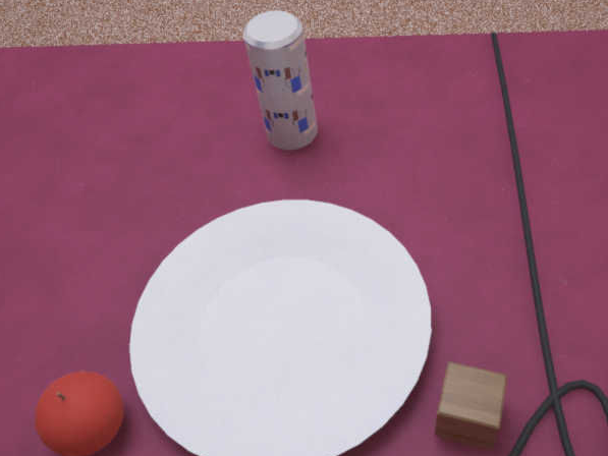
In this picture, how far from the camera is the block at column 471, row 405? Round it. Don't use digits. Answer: Forty-three centimetres.
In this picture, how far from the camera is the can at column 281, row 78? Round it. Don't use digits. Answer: Fifty-eight centimetres.
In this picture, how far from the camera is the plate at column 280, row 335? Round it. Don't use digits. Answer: Fifty-three centimetres.
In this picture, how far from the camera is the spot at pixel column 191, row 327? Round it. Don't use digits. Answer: Fifty-four centimetres.
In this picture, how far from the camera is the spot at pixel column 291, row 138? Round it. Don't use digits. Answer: Sixty-four centimetres.
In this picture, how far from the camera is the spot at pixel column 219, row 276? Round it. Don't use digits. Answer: Fifty-seven centimetres.
